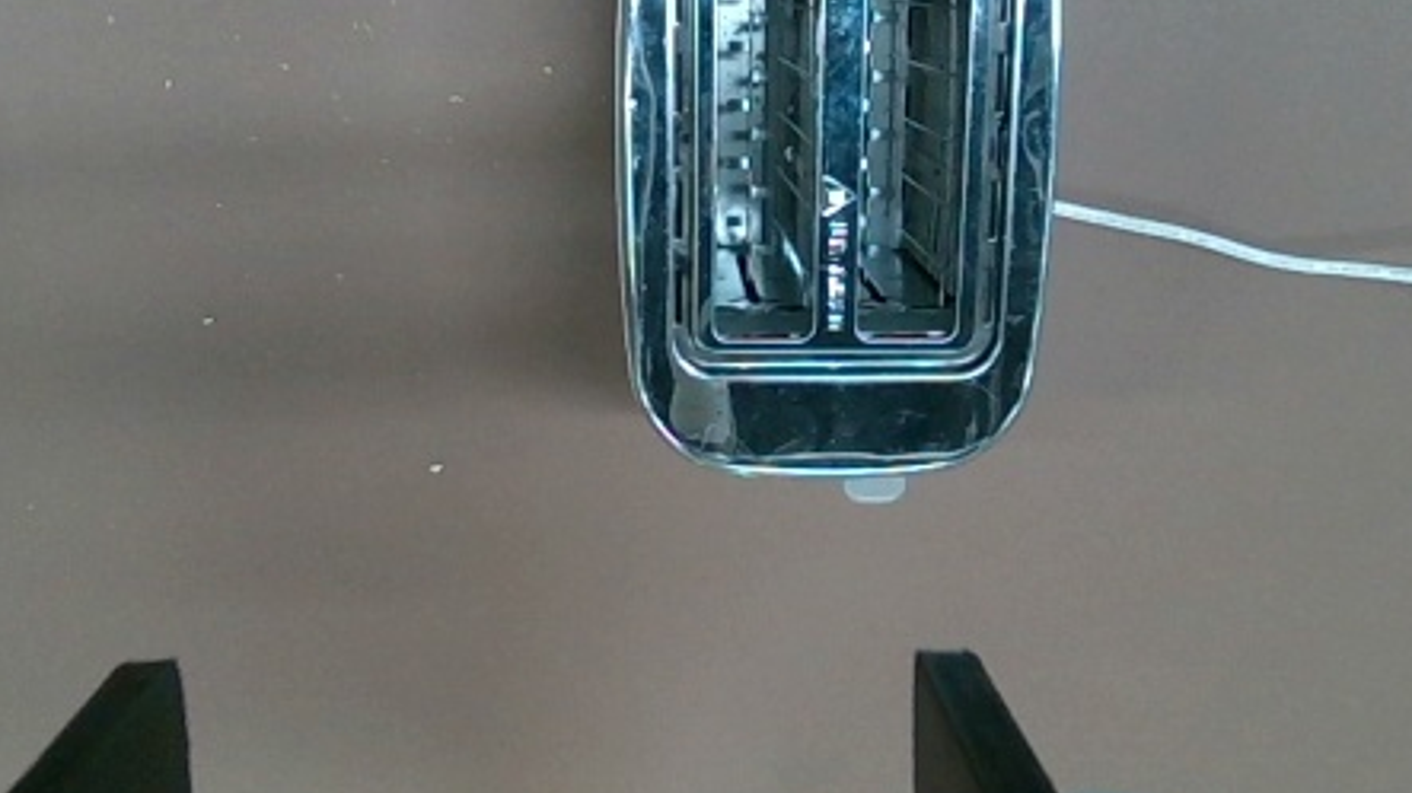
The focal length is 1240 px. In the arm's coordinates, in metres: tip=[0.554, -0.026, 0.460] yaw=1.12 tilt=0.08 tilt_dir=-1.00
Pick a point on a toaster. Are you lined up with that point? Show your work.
Toaster: at (843, 125)
Spot straight below the gripper: (626, 248)
Gap right in the image ≈ 0.077 m
Gap up in the image ≈ 0.044 m
Image right, in the arm's axes = (cos(yaw), sin(yaw)) = (cos(1.12), sin(1.12)) = (0.436, 0.900)
Image up, in the arm's axes = (-sin(yaw), cos(yaw)) = (-0.900, 0.436)
Move = gap right × image right + gap up × image up = 0.077 × (0.436, 0.900) + 0.044 × (-0.900, 0.436) = (-0.006, 0.088) m
New position = tip + move = (0.554, -0.026) + (-0.006, 0.088) = (0.548, 0.062) m
Distance to move = √((-0.006)² + 0.088²) = 0.088 m
Lined up (within 0.02 m)? 0.088 ≥ 0.02, so no
